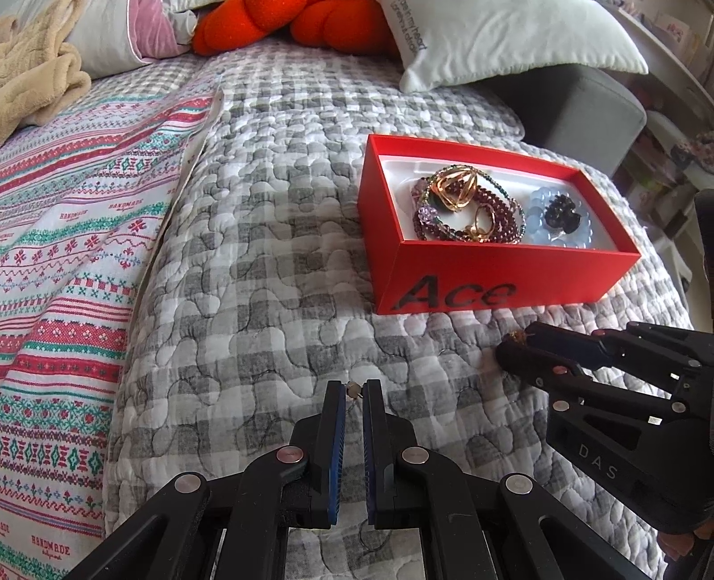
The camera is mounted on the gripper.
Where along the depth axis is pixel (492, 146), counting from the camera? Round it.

31 cm.

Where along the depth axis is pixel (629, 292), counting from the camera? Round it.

22 cm.

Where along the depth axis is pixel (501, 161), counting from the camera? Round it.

20 cm.

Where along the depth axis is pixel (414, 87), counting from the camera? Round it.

39 cm.

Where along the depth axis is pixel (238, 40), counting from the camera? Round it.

47 cm.

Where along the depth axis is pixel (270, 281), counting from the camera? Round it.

18 cm.

